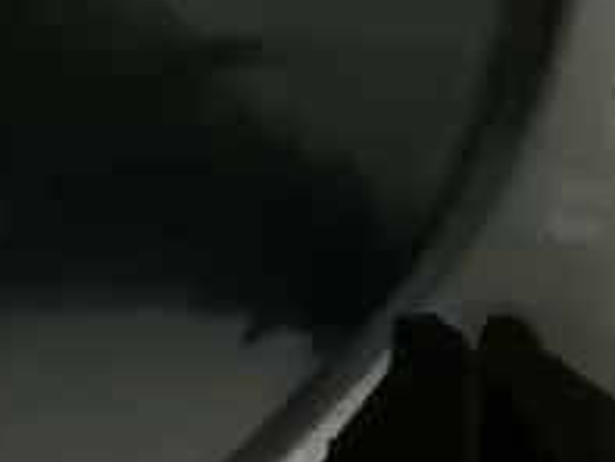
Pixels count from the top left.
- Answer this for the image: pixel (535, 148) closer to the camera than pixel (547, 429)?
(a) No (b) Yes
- (a) No
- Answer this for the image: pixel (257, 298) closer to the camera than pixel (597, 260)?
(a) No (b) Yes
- (a) No
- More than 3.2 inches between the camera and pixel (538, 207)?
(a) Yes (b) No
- (a) Yes
